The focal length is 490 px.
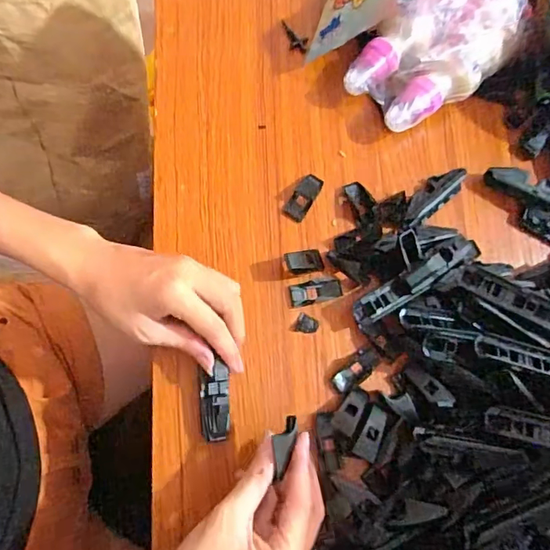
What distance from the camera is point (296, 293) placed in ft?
1.265

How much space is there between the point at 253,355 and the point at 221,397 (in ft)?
0.148

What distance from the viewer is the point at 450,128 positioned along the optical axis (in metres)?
0.452

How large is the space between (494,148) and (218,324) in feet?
1.014

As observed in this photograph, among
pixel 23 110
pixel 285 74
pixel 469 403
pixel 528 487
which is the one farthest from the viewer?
pixel 23 110

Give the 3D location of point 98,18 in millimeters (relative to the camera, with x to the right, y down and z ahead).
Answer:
(-221, -320, 610)

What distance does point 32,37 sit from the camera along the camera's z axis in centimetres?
60.3

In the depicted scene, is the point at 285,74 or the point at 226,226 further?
the point at 285,74

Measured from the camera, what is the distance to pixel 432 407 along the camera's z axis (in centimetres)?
35.9

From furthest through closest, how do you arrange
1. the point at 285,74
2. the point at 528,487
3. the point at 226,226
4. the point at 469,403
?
1. the point at 285,74
2. the point at 226,226
3. the point at 469,403
4. the point at 528,487

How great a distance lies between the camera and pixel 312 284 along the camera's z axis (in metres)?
0.386

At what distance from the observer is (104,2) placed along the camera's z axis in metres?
0.607

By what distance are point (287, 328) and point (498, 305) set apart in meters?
0.158

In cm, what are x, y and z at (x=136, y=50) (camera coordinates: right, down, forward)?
(-19.5, -31.6, 68.8)

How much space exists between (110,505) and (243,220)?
38.8cm

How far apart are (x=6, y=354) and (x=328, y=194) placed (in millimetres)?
322

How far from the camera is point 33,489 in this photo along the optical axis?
40.7 centimetres

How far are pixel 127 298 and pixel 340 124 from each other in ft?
0.783

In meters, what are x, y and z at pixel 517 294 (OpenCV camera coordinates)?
(0.179, 0.015, 0.360)

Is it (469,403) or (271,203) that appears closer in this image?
(469,403)

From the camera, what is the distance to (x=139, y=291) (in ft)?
1.047

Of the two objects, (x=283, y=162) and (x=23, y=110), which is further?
(x=23, y=110)

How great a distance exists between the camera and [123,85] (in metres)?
0.696
